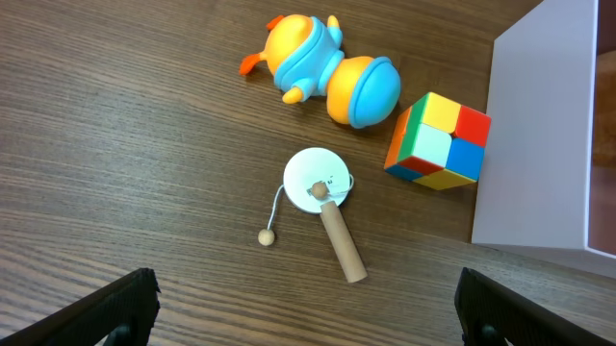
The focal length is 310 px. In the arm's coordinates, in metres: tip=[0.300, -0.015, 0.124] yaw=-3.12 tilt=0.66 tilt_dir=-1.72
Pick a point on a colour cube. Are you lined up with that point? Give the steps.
Colour cube: pixel (435, 155)
Spot straight below the gripper: (282, 255)
Offset right in the image ≈ 0.097 m
Offset up in the image ≈ 0.068 m
Image right, in the arm's axes = (cos(yaw), sin(yaw)) = (cos(-3.12), sin(-3.12)) = (-1.000, -0.022)
Image up, in the arm's axes = (-sin(yaw), cos(yaw)) = (0.022, -1.000)
Move = offset right · image right + offset up · image up = 0.097 · (-1.000, -0.022) + 0.068 · (0.022, -1.000) = (-0.096, -0.070) m
Goal = tip + move = (0.300, -0.015) + (-0.096, -0.070) = (0.204, -0.085) m
Length of the move = √((-0.096)² + (-0.070)²) = 0.119 m
Lined up (within 0.02 m)? 0.119 ≥ 0.02, so no
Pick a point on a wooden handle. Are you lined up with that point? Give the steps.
Wooden handle: pixel (353, 269)
Spot straight below the gripper: (282, 255)
Offset right in the image ≈ 0.049 m
Offset up in the image ≈ -0.008 m
Image right, in the arm's axes = (cos(yaw), sin(yaw)) = (cos(-3.12), sin(-3.12)) = (-1.000, -0.022)
Image up, in the arm's axes = (-sin(yaw), cos(yaw)) = (0.022, -1.000)
Move = offset right · image right + offset up · image up = 0.049 · (-1.000, -0.022) + (-0.008) · (0.022, -1.000) = (-0.049, 0.007) m
Goal = tip + move = (0.300, -0.015) + (-0.049, 0.007) = (0.251, -0.008) m
Length of the move = √((-0.049)² + 0.007²) = 0.049 m
Lined up (within 0.02 m)? 0.049 ≥ 0.02, so no
